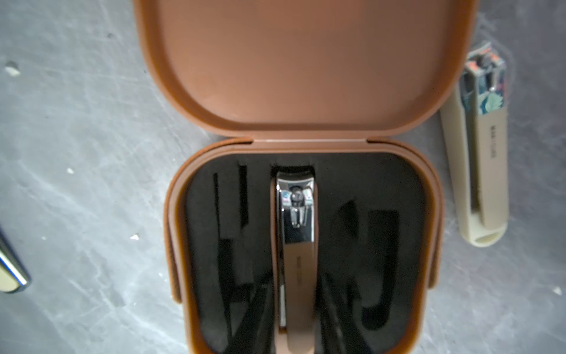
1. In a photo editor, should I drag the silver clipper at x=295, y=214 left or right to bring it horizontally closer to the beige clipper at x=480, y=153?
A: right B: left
A: right
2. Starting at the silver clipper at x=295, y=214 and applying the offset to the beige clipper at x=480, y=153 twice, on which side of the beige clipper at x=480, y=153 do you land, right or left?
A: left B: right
B: right
